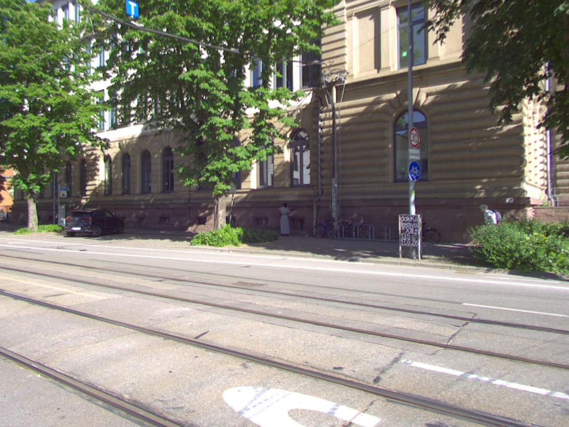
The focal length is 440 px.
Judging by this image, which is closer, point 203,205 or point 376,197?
point 376,197

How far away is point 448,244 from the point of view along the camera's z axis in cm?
1743

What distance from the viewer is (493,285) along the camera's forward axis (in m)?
9.23

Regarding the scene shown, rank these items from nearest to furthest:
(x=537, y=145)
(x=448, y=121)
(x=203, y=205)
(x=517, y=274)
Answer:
(x=517, y=274) → (x=448, y=121) → (x=537, y=145) → (x=203, y=205)

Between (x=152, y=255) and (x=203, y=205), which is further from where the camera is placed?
(x=203, y=205)

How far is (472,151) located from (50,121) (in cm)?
2290

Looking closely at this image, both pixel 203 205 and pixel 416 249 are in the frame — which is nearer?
pixel 416 249

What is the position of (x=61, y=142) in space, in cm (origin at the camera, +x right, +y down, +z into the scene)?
(-1556, -480, 2920)

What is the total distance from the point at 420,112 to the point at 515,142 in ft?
12.5

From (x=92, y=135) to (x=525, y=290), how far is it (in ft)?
83.1

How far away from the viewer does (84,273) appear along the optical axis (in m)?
10.4

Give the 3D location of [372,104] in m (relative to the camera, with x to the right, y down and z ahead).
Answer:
(3.88, -4.72, 19.81)

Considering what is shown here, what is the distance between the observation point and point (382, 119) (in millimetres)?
19492

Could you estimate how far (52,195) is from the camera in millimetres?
36390

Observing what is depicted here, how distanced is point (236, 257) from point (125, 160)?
1989cm

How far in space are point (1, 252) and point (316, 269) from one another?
39.7ft

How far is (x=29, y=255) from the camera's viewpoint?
1487cm

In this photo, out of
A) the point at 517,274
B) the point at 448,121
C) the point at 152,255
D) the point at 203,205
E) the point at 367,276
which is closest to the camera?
the point at 367,276

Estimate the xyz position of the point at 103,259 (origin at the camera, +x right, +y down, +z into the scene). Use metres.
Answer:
(-5.72, 1.43, 13.47)

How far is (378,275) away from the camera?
10.3m

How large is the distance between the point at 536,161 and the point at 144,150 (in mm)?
22460

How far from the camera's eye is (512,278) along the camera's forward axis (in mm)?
10272

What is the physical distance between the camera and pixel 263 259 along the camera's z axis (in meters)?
13.9
